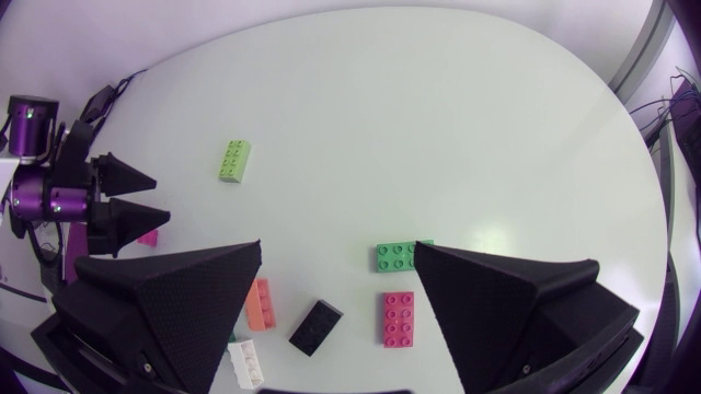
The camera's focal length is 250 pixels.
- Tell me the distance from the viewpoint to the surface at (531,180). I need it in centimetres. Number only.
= 27.3
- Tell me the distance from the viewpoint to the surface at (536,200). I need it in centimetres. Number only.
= 26.1
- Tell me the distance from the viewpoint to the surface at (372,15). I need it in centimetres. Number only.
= 46.4
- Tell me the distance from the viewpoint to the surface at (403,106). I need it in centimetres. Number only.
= 35.0
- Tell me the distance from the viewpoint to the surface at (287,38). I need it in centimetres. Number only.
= 47.4
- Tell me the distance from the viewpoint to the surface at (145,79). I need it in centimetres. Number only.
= 58.5
